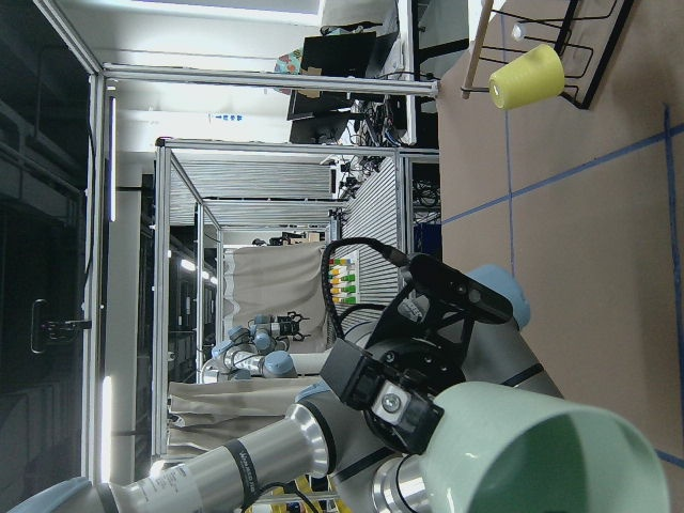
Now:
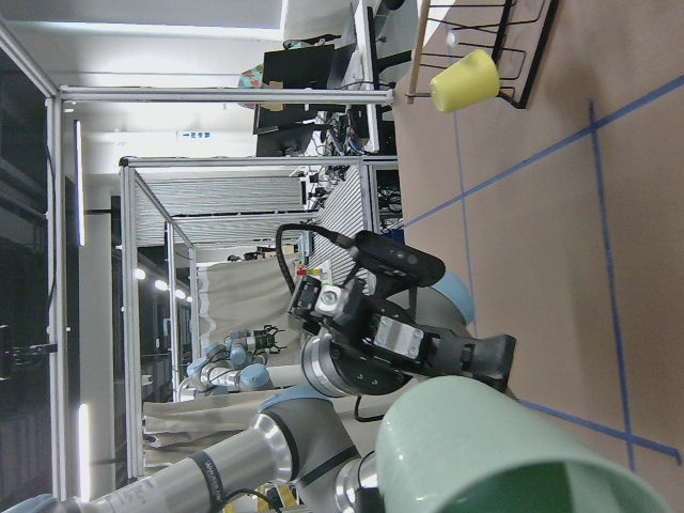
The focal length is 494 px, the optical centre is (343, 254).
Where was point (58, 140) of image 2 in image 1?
[99, 117]
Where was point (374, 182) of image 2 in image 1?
[409, 175]
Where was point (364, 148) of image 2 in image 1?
[401, 139]
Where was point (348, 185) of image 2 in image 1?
[382, 177]
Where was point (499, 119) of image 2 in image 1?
[557, 118]
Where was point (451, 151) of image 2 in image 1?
[500, 149]
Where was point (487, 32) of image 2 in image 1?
[553, 27]
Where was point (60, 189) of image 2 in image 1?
[100, 166]
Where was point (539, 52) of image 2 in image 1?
[608, 51]
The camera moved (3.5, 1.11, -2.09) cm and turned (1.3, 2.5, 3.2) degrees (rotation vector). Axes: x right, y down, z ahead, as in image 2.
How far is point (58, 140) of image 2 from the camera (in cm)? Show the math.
Match in image 1: (99, 117)
Lens distortion: small
With the camera's turn undone = (99, 117) rotated by (-1.3, -2.5, -3.2) degrees = (66, 141)
Parallax in x = 66 − 58 = 8 px, too small to triangulate
Depth by eye ≈ 124.5 cm
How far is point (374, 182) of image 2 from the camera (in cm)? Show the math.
Match in image 1: (409, 175)
Lens distortion: small
With the camera's turn undone = (409, 175) rotated by (-1.3, -2.5, -3.2) degrees = (383, 184)
Parallax in x = 383 − 374 = 9 px, too small to triangulate
Depth by eye ≈ 207.9 cm
